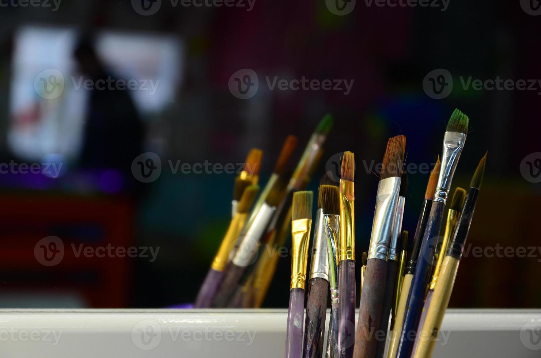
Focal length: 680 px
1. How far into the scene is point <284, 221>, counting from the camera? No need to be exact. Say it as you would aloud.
eighteen inches
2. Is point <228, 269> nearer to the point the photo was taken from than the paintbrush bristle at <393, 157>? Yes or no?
no
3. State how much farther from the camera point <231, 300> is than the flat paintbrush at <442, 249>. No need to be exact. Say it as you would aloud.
four inches
